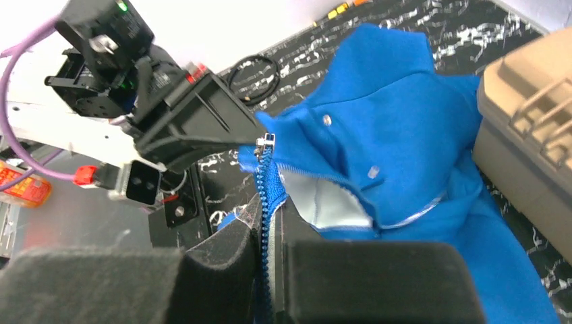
Q1. i need the depth for the surface at (482,93)
Measure in cm.
A1. 32 centimeters

Q2. In terms of distance to the camera, which is greater: the surface at (523,262) or the surface at (544,94)?
A2. the surface at (523,262)

Q3. Determine the additional camera distance of the surface at (362,69) over the surface at (57,52). Measure in cm.
A3. 16 centimeters

Q4. What is the distance between the camera and the surface at (364,182), in cm?
A4. 43 centimeters

Q5. At what distance from the camera does the surface at (487,225) appear, in cm?
A5. 38 centimeters

Q6. Kindly provide the distance between the surface at (362,69) and the surface at (482,93). Measure in cm.
A6. 22 centimeters

